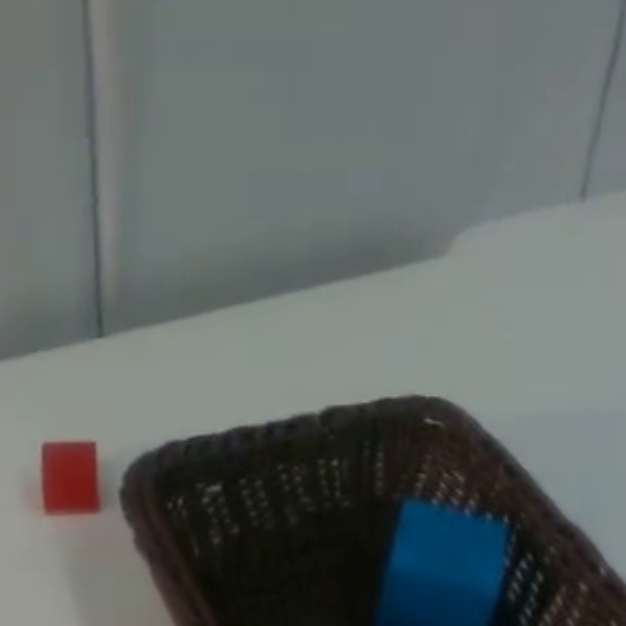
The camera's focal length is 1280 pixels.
The distance of the small red block at (69, 460) from the small blue block at (449, 554) is about 0.21 meters.
The depth of the small red block at (69, 460) is 0.67 meters.
The depth of the small blue block at (449, 554) is 0.57 meters.
